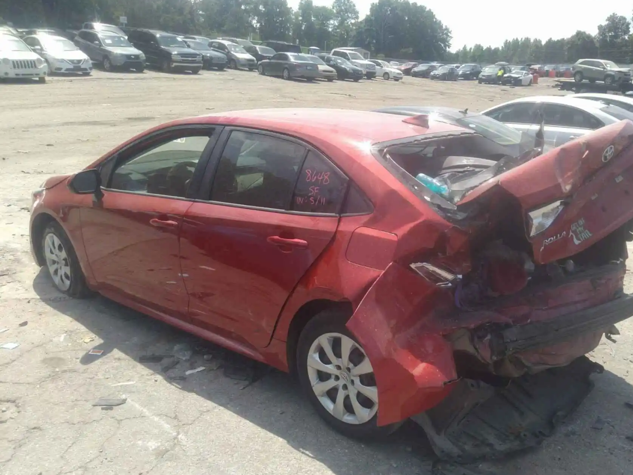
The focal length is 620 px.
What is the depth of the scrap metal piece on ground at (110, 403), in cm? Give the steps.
Edges: (93, 403), (125, 403)
Actual span ≈ 20.1 cm
Span in pixels = 125 - 93 = 32 px
Depth = focal length * actual span / span in pixels = 620 * 20.1 / 32 = 389.4 cm
